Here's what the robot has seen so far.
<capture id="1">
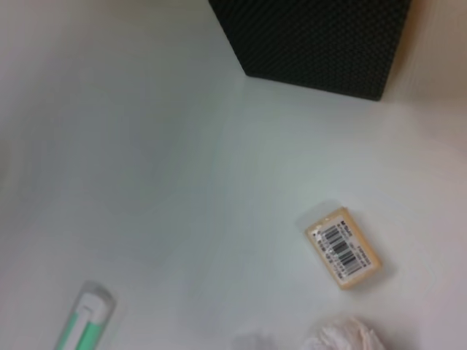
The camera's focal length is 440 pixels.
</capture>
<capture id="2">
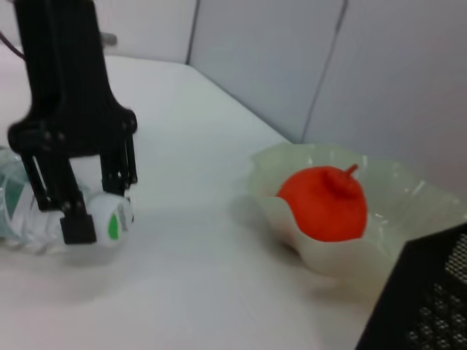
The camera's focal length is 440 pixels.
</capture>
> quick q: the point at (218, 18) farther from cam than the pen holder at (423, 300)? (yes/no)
yes
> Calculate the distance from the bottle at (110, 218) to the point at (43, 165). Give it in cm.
5.6
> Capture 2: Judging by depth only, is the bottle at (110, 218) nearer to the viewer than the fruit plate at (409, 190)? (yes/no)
yes
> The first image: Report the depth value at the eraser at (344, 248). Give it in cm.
19.6
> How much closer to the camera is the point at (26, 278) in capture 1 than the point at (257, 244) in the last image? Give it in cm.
15.0
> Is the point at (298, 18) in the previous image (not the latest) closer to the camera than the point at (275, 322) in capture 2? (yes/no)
yes
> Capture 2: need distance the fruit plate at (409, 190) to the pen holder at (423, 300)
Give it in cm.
26.7
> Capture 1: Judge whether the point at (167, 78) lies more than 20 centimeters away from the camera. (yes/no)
yes
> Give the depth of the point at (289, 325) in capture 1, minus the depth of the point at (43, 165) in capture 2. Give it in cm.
-4.2
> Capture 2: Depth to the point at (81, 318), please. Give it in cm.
27.8
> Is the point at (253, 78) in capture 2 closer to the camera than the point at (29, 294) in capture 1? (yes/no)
no
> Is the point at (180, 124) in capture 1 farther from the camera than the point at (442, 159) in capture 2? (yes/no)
no
